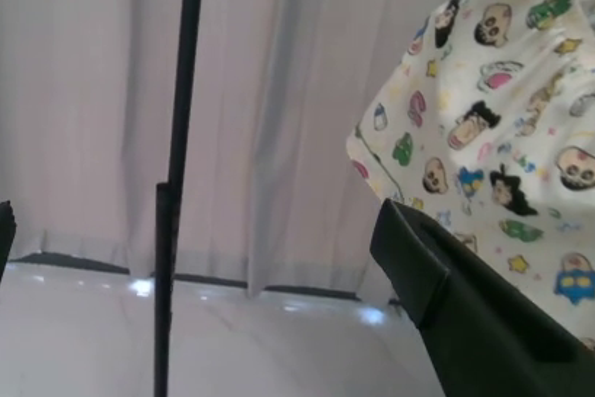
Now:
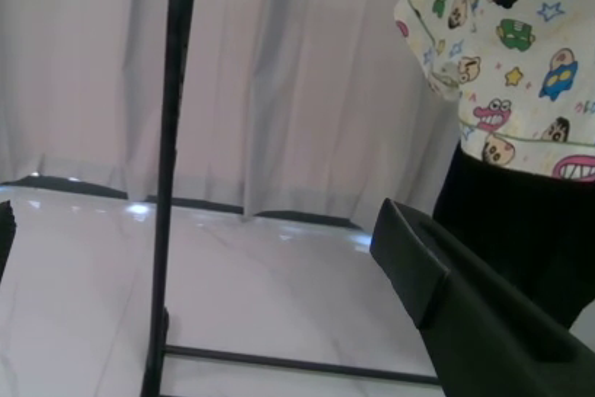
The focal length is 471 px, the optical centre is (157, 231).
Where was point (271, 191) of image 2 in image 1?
[275, 265]
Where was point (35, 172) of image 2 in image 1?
[38, 249]
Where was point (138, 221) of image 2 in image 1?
[141, 297]
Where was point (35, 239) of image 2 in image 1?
[39, 330]
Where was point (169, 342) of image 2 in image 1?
out of view
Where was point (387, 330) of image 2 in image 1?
out of view
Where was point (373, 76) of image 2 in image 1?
hidden
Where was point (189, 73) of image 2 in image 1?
[189, 156]
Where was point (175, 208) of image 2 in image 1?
[179, 284]
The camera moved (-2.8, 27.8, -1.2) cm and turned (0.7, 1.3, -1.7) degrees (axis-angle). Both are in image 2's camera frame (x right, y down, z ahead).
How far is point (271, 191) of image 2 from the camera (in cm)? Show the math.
Match in image 1: (275, 265)
Lens distortion: small
Without the rotation = (275, 265) rotated by (-0.7, -1.3, 1.7) degrees = (263, 274)
Parallax in y = 274 − 191 = 83 px
Pixels from centre = 274 − 231 = 43 px
Depth = (focal length × move down − pixels from centre × move ahead) / parallax = (471 × 27.8 − 43 × (-1.2)) / 83 = (13093.8 − (-51.6)) / 83 = 13145.4 / 83 = 158.4 cm
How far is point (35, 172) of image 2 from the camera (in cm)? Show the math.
Match in image 1: (38, 249)
Lens distortion: small
Without the rotation = (38, 249) rotated by (-0.7, -1.3, 1.7) degrees = (26, 251)
Parallax in y = 251 − 172 = 79 px
Pixels from centre = 251 − 231 = 20 px
Depth = (focal length × move down − pixels from centre × move ahead) / parallax = (471 × 27.8 − 20 × (-1.2)) / 79 = (13093.8 − (-24)) / 79 = 13117.8 / 79 = 166.0 cm
